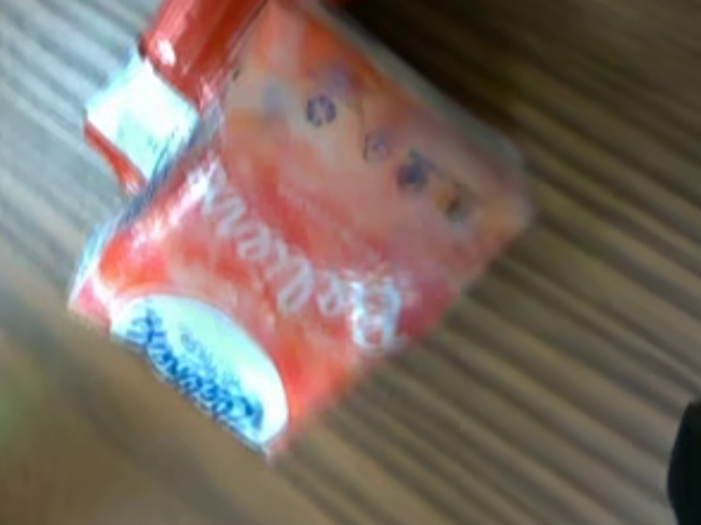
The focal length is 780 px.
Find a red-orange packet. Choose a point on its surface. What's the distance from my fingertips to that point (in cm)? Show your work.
Where the fingertips would meet: at (298, 437), depth: about 9.5 cm
Red-orange packet: at (294, 251), depth: about 12.2 cm
Ahead = object depth - fingertip depth = 12.2 - 9.5 = 2.7 cm
Right of the fingertips: about -0.1 cm
Down from the fingertips: about -1.9 cm
Total distance = sqrt(ahead^2 + right^2 + down^2) = sqrt(2.7^2 + (-0.1)^2 + (-1.9)^2) = 3.3 cm
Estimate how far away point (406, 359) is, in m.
0.164
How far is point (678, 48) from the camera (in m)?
0.125
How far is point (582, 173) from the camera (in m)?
0.137
